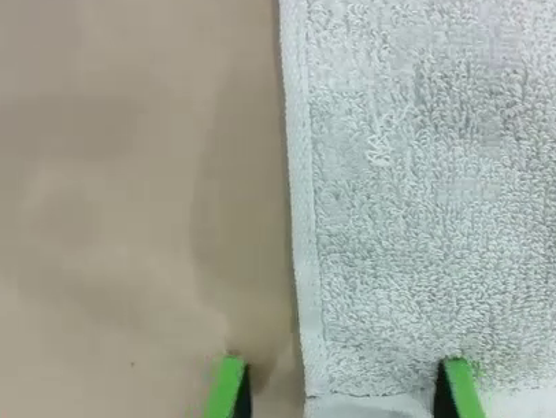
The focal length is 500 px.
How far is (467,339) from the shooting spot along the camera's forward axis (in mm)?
137

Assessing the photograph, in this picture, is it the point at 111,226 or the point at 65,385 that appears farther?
the point at 65,385

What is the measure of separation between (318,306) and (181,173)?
53 millimetres

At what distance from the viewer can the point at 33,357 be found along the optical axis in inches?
6.42

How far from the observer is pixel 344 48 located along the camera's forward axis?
11.4 cm

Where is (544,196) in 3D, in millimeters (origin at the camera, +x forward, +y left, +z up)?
(119, -70, 4)

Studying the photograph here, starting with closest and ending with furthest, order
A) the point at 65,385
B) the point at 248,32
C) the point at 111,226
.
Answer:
the point at 248,32, the point at 111,226, the point at 65,385

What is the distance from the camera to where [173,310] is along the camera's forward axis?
14.7cm

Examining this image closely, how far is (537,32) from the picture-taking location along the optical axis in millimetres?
105

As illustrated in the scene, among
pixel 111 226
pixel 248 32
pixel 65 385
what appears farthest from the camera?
pixel 65 385

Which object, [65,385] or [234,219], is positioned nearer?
[234,219]

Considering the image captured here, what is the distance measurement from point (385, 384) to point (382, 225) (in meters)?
0.054

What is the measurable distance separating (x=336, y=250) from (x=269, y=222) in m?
0.019

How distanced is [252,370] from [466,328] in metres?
0.067

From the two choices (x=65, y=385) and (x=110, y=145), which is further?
(x=65, y=385)

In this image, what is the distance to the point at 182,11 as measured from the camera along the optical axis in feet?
0.380

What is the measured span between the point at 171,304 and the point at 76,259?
33mm

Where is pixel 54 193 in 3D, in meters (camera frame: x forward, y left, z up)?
(0.138, 0.067, 0.006)

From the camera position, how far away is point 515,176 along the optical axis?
11.8 centimetres

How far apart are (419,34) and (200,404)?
0.437ft

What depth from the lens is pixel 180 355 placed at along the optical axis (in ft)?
0.500

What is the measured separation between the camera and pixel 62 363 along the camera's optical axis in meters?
0.162

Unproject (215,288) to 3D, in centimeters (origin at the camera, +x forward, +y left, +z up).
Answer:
(14.2, 1.8, -2.3)
